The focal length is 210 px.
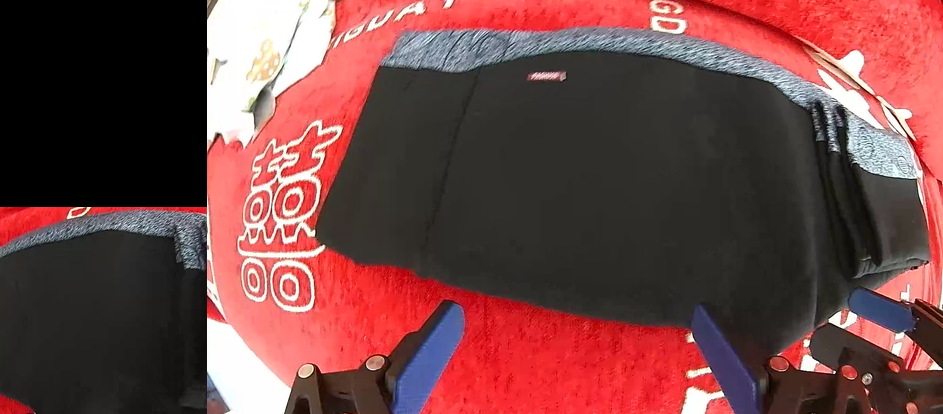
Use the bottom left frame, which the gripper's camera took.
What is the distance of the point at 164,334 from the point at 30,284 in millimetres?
145

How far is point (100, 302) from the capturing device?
0.573ft

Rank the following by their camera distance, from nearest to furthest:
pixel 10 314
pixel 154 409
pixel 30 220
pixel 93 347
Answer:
pixel 154 409, pixel 93 347, pixel 10 314, pixel 30 220

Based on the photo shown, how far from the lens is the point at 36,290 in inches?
8.10

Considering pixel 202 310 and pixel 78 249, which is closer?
pixel 202 310

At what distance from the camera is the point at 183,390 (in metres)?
0.119

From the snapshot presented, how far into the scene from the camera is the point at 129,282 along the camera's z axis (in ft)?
0.568

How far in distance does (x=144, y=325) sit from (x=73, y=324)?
0.060 meters

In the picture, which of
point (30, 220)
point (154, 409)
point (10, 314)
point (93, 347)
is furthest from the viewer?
point (30, 220)

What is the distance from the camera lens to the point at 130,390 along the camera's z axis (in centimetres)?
14.0

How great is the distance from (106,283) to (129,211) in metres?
0.077

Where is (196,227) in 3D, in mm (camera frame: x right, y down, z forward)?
(78, -76, 157)

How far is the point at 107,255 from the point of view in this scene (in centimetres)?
18.7

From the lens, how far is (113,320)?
0.165 metres

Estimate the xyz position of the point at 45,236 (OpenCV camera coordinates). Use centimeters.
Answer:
(-6.2, -8.5, 21.7)

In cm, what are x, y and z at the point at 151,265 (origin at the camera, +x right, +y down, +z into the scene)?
(4.1, -4.0, 17.4)

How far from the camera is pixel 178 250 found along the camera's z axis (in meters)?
0.163

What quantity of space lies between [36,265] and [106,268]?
0.273 ft

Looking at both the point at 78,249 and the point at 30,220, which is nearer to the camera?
the point at 78,249

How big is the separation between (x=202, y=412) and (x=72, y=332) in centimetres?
11.9

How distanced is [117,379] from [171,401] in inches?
1.65

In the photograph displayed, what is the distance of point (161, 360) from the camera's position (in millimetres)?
140

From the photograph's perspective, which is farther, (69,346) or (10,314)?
(10,314)
